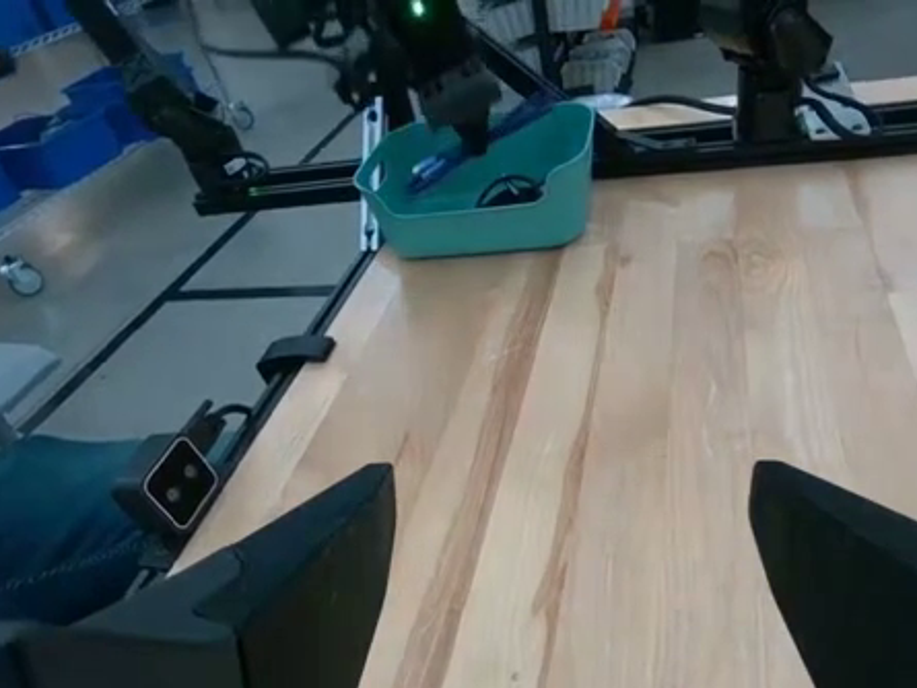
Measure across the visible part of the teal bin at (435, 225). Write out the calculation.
Real size: about 18.7 cm
Opposite edges: (365, 200), (590, 171)
Size in pixels = sqrt((590 - 365)^2 + (200 - 171)^2) = 227 px
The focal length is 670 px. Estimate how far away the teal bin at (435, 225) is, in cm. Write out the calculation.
Depth = focal length * real size / size in pixels = 670 * 18.7 / 227 = 55.2 cm
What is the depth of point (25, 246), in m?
2.71
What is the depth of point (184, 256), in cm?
255.9
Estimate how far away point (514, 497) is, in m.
0.37
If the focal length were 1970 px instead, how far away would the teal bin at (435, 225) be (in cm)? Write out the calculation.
Depth = focal length * real size / size in pixels = 1970 * 18.7 / 227 = 162.3 cm
